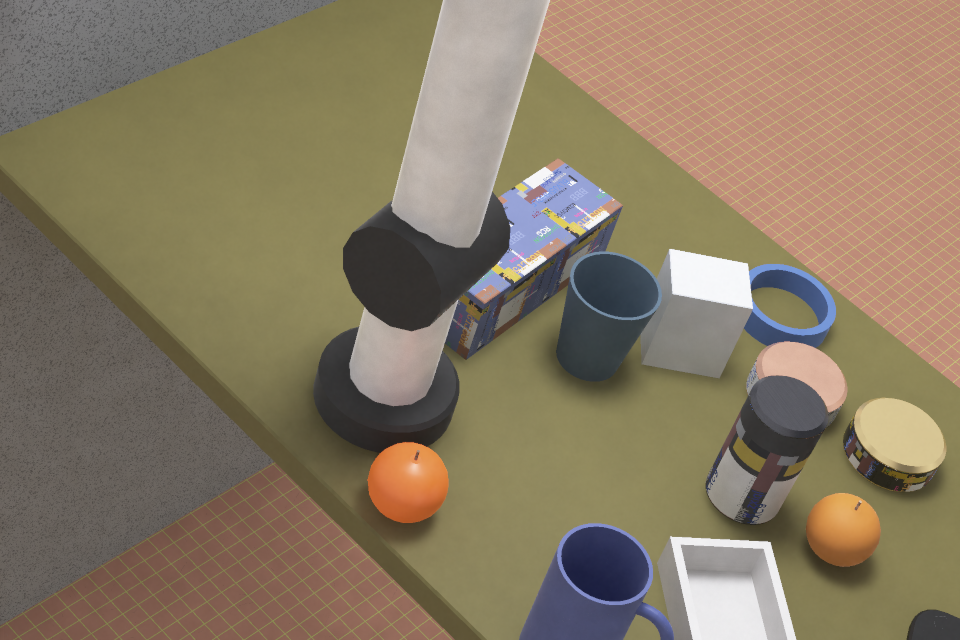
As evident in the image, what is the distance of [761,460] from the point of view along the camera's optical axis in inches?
57.09

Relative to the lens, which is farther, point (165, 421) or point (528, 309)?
point (165, 421)

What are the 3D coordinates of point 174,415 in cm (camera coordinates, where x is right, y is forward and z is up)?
(-37.2, 220.0, -11.6)

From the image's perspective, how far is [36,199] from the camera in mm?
1580

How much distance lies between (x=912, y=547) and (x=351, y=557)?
3.406 feet

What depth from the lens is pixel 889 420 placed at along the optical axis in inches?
62.37

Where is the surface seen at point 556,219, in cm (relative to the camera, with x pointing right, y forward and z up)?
(6.8, 160.9, 8.9)

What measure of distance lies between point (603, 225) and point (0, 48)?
54.9cm

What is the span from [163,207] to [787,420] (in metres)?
0.583

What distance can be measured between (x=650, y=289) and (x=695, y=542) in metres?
0.238

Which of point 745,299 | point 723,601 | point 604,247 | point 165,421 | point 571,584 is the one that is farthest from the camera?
point 165,421

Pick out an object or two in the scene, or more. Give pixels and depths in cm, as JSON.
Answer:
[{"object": "box", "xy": [697, 314], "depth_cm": 156.4}, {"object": "cup", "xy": [597, 332], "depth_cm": 152.8}]

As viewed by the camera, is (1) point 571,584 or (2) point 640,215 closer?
(1) point 571,584

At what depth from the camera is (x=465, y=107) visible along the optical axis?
1.244 metres

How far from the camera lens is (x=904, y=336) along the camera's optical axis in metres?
2.978

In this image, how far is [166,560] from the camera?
2343mm

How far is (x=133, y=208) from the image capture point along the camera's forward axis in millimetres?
1600

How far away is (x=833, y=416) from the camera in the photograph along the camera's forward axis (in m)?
1.595
